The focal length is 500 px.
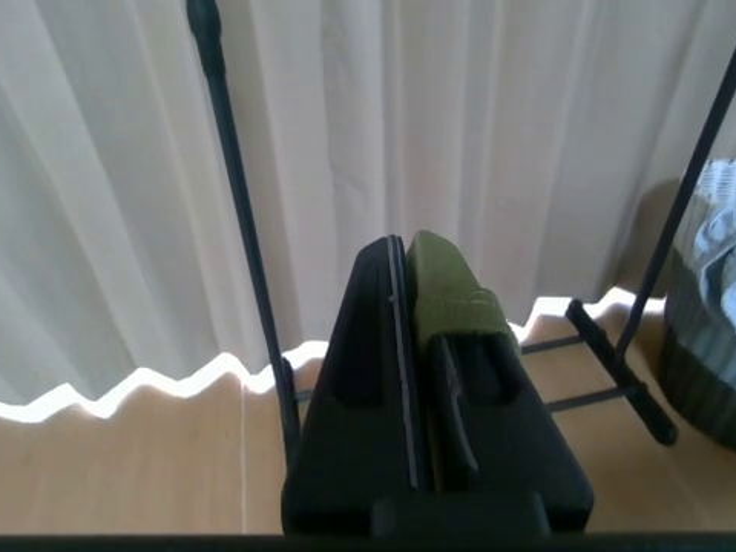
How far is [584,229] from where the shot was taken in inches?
44.85

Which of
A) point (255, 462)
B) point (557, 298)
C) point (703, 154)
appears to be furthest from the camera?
point (557, 298)

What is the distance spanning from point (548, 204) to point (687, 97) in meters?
0.320

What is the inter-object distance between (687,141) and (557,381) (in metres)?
0.578

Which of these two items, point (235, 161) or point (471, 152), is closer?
point (235, 161)

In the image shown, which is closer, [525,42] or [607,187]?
[525,42]

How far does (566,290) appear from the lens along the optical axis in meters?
1.269

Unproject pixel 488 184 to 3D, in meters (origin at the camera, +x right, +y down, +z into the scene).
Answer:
(0.243, -0.186, 1.029)

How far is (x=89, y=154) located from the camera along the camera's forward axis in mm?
787

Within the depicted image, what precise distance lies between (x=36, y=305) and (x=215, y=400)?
0.425 metres

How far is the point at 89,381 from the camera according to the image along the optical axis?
1125 mm

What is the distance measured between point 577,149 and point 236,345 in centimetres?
84.8

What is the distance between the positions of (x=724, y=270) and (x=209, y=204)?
0.869 m

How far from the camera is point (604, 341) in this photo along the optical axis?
1.218 metres

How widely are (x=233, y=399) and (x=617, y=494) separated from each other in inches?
32.69

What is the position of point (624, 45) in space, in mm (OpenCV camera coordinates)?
(447, -403, 877)

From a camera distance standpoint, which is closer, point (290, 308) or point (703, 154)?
point (703, 154)

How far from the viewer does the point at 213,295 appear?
1.096 m

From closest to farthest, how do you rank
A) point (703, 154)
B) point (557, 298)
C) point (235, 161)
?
point (235, 161)
point (703, 154)
point (557, 298)

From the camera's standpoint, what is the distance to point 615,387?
1136mm

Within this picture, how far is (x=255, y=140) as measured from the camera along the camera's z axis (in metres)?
0.879

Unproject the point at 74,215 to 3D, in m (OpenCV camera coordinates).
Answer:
(-0.527, -0.109, 0.904)

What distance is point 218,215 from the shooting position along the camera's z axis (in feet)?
3.027
